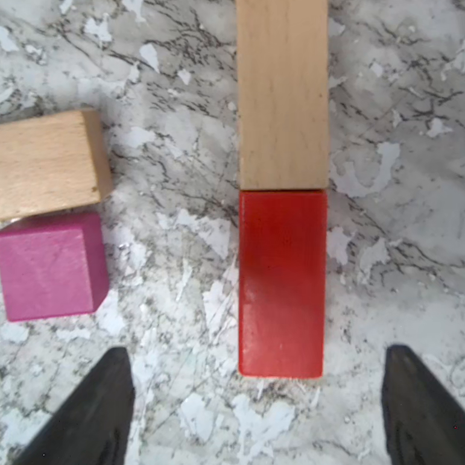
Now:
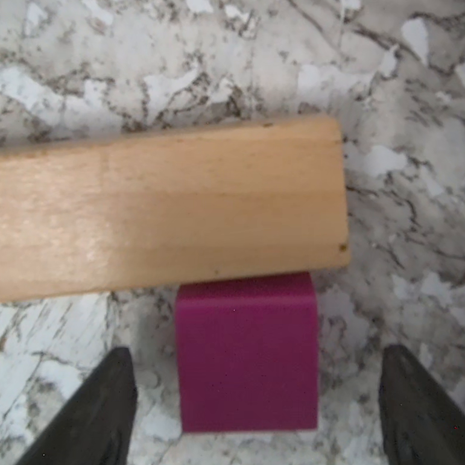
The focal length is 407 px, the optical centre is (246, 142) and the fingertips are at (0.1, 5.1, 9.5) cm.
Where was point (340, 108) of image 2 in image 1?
[107, 105]
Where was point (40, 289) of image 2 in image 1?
out of view
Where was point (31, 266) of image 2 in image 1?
out of view
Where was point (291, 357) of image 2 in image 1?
[75, 268]
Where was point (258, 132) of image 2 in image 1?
[34, 121]
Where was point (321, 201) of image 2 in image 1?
[76, 161]
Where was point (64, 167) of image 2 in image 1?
out of view
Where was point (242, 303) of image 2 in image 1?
[37, 231]
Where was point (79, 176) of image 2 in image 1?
out of view
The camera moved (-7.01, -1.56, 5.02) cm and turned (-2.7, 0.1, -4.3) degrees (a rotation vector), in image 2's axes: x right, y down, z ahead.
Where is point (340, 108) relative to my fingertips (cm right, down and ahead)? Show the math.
Same point in image 1: (107, 105)
Lens distortion: small
With the camera's turn undone = (107, 105) rotated by (2.7, -0.1, 4.3) degrees = (109, 75)
Shift in x = 109 - 340 = -231 px
Pixels from centre = 109 - 246 = -137 px
Depth = (focal length · move right - pixels from centre · move ahead) / shift = (407 · (-7.01) - (-137) · 5.02) / (-231) = (-2853.07 - (-687.74)) / (-231) = -2165.33 / (-231) = 9.4 cm
Right of the camera = (x - centre x) · depth / focal length = (340 - 246) · 9.4 / 407 = 2.2 cm
Down from the camera = (y - centre y) · depth / focal length = (108 - 142) · 9.4 / 407 = -0.8 cm
From the fingertips = (right, down, depth) - fingertips = (2.2, -0.8, 9.4) - (0.1, 5.1, 9.5) = (2.1, -5.9, -0.1) cm
Is that point where the fingertips would close? no
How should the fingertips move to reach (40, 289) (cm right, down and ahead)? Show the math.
Same point in image 1: out of view, so can't triangulate
Depth by eye ≈ 8.5 cm
Right of the camera ≈ -4.3 cm
Down from the camera ≈ 2.9 cm
From the fingertips = (right, down, depth) - fingertips = (-4.3, 2.9, 8.5) - (0.1, 5.1, 9.5) = (-4.4, -2.2, -1.0) cm
Is that point where the fingertips would close? no
